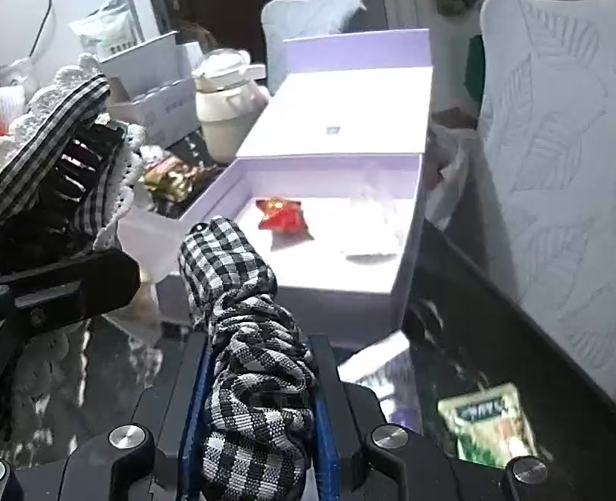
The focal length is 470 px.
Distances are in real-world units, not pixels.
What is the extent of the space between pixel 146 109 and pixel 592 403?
74.8cm

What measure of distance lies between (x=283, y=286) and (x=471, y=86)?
83.47 inches

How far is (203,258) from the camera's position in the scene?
0.433 feet

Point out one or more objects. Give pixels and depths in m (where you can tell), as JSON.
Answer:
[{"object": "open lilac box", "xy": [344, 207], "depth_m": 0.516}, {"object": "red wrapper", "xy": [283, 212], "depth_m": 0.474}, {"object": "lace-trimmed cloth", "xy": [41, 154]}, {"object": "black marble table", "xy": [533, 336], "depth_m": 0.327}]

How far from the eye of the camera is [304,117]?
22.66 inches

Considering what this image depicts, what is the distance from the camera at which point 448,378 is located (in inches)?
12.30

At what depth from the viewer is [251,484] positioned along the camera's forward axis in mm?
84

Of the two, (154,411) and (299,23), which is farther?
(299,23)

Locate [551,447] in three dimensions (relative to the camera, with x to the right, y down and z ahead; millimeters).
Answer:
(157, 126, 249)

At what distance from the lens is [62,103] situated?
12.8 centimetres

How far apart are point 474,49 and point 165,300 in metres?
2.06

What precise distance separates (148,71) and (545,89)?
2.248 feet

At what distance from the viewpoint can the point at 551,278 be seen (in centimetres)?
54.7

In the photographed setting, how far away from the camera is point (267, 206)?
0.49 meters

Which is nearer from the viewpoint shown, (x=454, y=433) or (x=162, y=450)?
(x=162, y=450)

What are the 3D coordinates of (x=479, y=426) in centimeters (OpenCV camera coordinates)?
(11.0, 11.0, 26.6)

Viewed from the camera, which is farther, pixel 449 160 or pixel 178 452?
pixel 449 160

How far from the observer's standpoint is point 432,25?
197.5 centimetres
